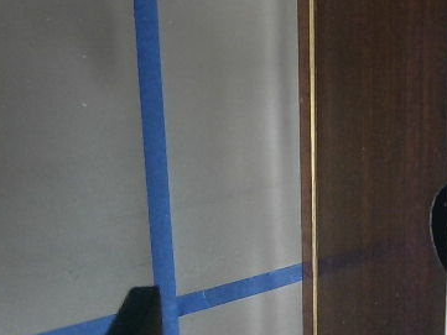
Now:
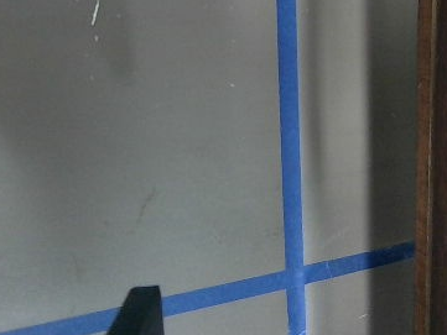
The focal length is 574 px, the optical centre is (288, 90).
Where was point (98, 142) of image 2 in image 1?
out of view
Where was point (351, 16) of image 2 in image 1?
[222, 28]
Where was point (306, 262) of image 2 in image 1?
[179, 293]
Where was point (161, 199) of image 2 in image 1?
[3, 233]
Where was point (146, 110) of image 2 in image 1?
out of view
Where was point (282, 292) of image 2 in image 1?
hidden
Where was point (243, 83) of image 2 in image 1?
[97, 102]
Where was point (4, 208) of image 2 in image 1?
out of view
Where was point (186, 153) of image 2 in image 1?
[31, 182]
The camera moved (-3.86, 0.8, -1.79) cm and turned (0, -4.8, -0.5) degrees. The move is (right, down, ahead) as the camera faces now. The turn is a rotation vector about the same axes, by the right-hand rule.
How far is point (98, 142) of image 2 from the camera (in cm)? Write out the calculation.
In image 1: out of view, so can't triangulate
Estimated depth ~ 24.1 cm
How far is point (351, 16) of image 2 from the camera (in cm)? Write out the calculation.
In image 1: (222, 28)
Lens distortion: small
Without the rotation = (222, 28) rotated by (0, 4.8, 0.5) degrees = (271, 28)
Disparity in x = 271 - 351 = -80 px
Pixels from centre = 271 - 288 = -17 px
Depth = (focal length * move right - pixels from centre * move ahead) / disparity = (574 * (-3.86) - (-17) * (-1.79)) / (-80) = (-2215.64 - 30.43) / (-80) = -2246.07 / (-80) = 28.1 cm
